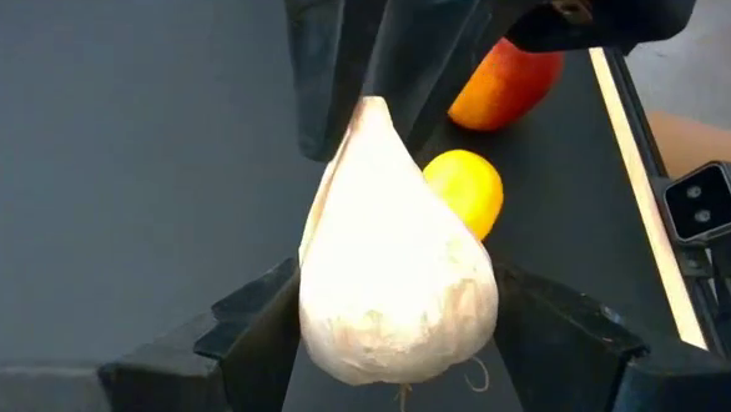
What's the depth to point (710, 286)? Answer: roughly 26.6 cm
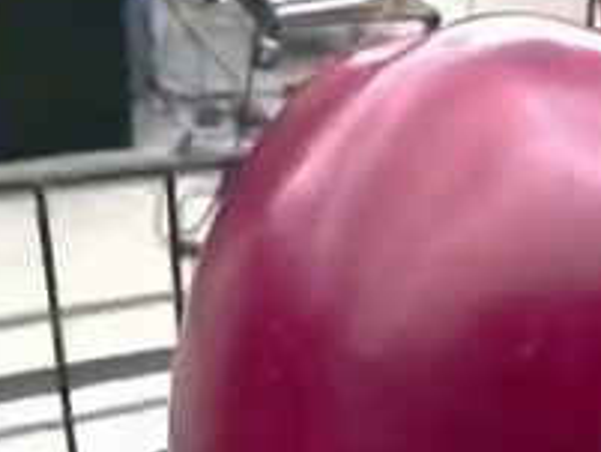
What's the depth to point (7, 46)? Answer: roughly 221.6 cm
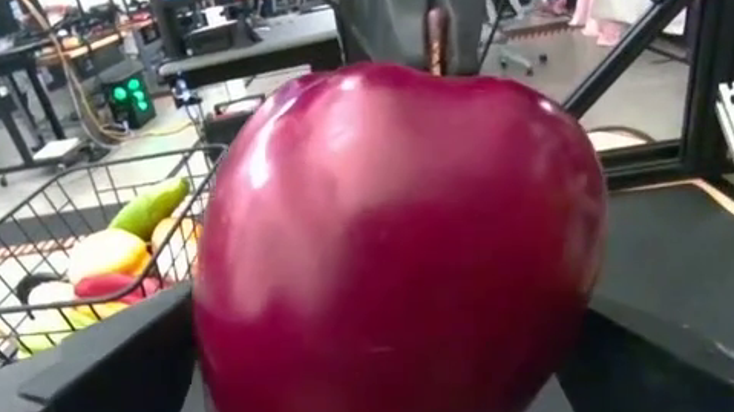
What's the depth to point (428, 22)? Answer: roughly 9.5 cm
